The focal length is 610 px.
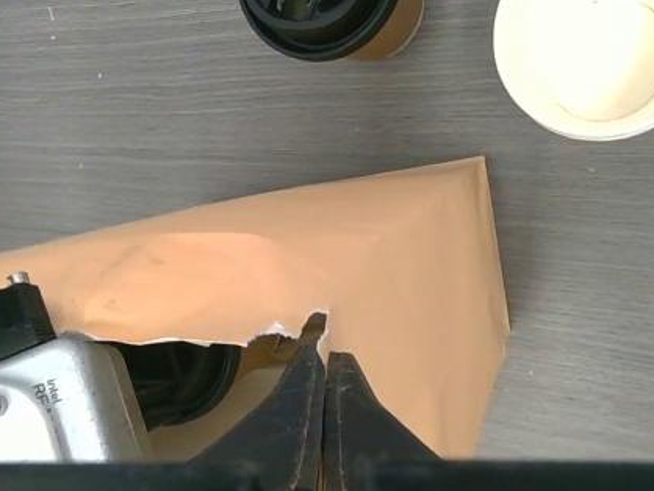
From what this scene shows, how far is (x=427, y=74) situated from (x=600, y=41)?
0.100 m

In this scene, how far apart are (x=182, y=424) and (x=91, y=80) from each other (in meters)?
0.312

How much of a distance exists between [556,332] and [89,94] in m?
0.389

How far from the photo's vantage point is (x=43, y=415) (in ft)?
0.435

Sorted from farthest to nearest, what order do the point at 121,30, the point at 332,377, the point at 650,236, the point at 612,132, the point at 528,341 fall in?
the point at 121,30 > the point at 528,341 > the point at 650,236 > the point at 612,132 > the point at 332,377

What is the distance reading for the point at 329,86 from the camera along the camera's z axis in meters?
0.411

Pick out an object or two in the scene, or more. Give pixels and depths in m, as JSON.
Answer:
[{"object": "open pale cup", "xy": [614, 22], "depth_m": 0.323}]

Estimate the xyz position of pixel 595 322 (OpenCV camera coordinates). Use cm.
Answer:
(15.9, 4.6, 35.8)

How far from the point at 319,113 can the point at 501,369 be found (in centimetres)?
20.5

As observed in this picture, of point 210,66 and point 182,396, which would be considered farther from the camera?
point 210,66

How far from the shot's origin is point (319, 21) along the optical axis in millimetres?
295

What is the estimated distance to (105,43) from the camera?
481 mm

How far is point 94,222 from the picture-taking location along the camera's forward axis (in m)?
0.506

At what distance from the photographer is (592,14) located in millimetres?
325

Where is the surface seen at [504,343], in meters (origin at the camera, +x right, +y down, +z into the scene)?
(0.109, 0.060, 0.370)

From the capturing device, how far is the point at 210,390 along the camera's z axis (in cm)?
30.4

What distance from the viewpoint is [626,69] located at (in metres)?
0.324

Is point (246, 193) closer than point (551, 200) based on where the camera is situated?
No
